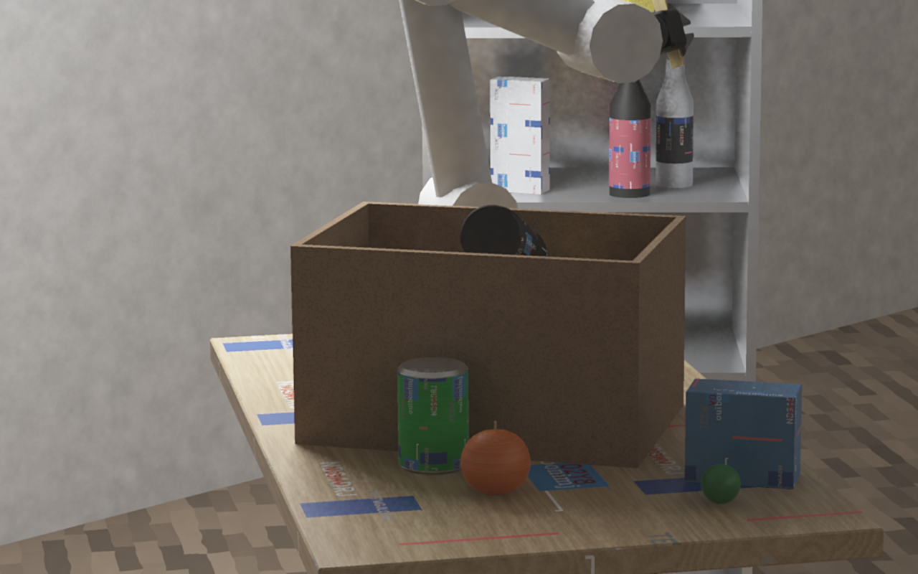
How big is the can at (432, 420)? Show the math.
True size ~ 12.3 cm
Edges: (432, 357), (433, 474)
Apparent size = sqrt((433 - 432)**2 + (474 - 357)**2) = 117 px
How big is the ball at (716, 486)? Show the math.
True size ~ 3.9 cm
Edges: (706, 497), (734, 470)
Apparent size = sqrt((734 - 706)**2 + (497 - 470)**2) = 39 px
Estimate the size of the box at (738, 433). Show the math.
True size ~ 11.7 cm
Edges: (685, 430), (800, 437)
Apparent size = sqrt((800 - 685)**2 + (437 - 430)**2) = 115 px
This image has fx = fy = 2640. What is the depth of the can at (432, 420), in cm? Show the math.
Distance from the camera = focal length * true size / apparent size = 2640 * 12.3 / 117 = 277.5 cm
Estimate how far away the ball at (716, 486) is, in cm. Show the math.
Distance from the camera = focal length * true size / apparent size = 2640 * 3.9 / 39 = 264.0 cm
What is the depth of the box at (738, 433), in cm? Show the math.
Distance from the camera = focal length * true size / apparent size = 2640 * 11.7 / 115 = 268.6 cm
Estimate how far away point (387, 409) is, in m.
2.836
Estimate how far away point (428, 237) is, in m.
3.048
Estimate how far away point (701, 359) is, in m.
4.306
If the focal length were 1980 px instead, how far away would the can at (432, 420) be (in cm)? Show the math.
Distance from the camera = focal length * true size / apparent size = 1980 * 12.3 / 117 = 208.2 cm
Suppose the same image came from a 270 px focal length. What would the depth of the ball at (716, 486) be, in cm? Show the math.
Distance from the camera = focal length * true size / apparent size = 270 * 3.9 / 39 = 27.0 cm
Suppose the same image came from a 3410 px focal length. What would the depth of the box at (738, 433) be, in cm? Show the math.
Distance from the camera = focal length * true size / apparent size = 3410 * 11.7 / 115 = 346.9 cm
